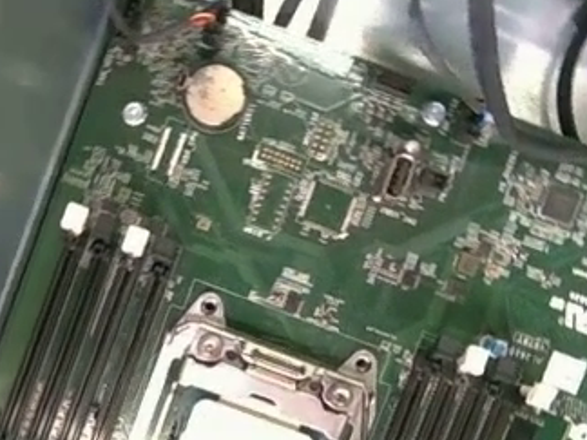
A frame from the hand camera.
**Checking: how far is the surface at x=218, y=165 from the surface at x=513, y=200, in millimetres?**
101 millimetres

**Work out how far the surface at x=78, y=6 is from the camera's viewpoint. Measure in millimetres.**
208 millimetres

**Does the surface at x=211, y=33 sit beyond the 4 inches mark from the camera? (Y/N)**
Y

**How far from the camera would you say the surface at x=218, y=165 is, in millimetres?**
244 millimetres

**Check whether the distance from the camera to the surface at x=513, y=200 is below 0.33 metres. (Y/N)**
Y

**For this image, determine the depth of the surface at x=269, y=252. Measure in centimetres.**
24.4 centimetres

